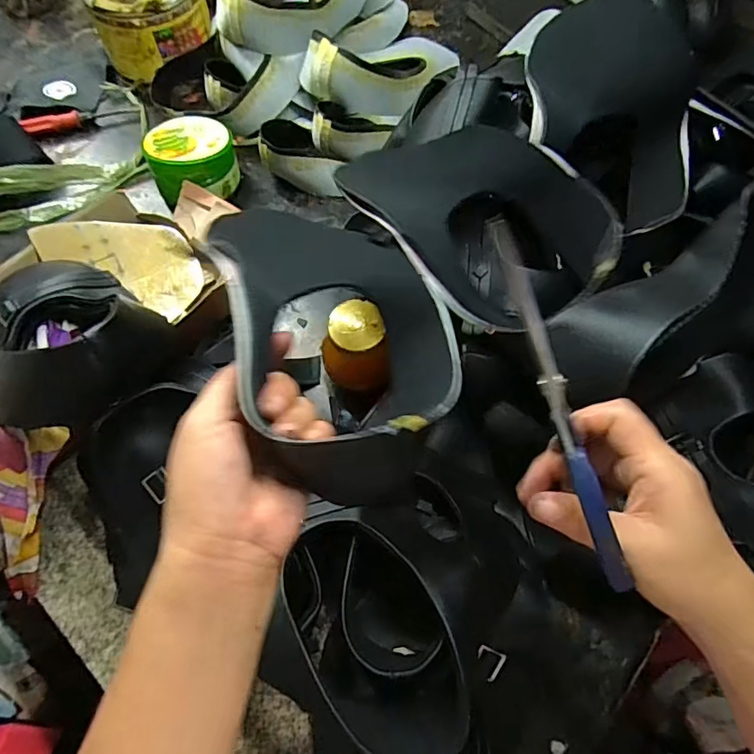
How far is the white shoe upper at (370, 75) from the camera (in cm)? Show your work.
Opposite edges: (304, 59), (458, 64)
Physical span ≈ 20.5 cm
Span in the image = √((458 − 304)² + (64 − 59)²) = 154 px
Focal length ≈ 510 px
Depth = focal length × physical span / span in the image = 510 × 20.5 / 154 = 67.9 cm
